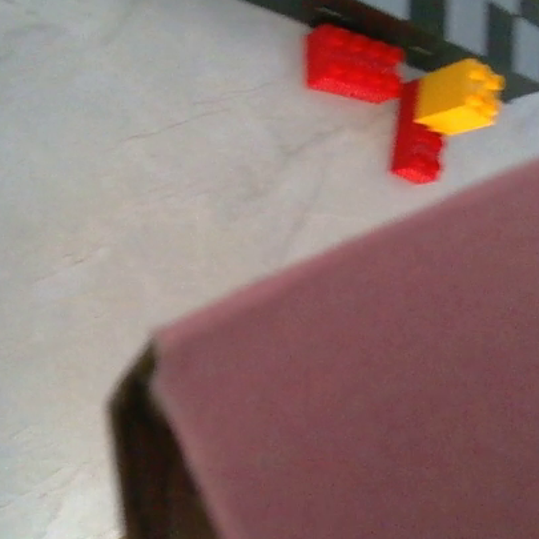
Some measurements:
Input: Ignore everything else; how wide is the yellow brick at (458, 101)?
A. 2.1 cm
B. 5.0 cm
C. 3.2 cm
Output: B. 5.0 cm
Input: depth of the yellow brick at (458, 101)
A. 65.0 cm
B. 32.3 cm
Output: B. 32.3 cm
